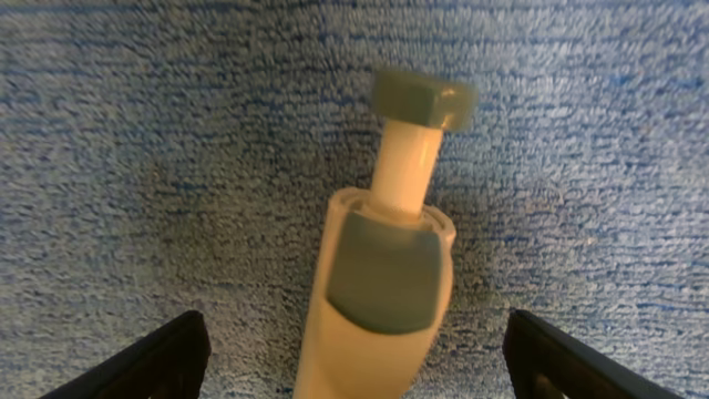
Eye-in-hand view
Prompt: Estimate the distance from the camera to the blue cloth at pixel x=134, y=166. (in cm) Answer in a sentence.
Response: The distance between the camera and the blue cloth at pixel x=134, y=166 comes out to 10.5 cm.

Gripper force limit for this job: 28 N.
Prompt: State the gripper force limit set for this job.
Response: 28 N

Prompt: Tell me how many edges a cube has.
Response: 12 edges

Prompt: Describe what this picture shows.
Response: A pale tan object with a narrow neck and a darker, wider end piece lies on blue woven fabric, with two blurry dark gripper tips at the bottom.

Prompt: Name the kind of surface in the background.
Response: Blue woven fabric

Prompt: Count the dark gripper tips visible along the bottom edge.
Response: Two

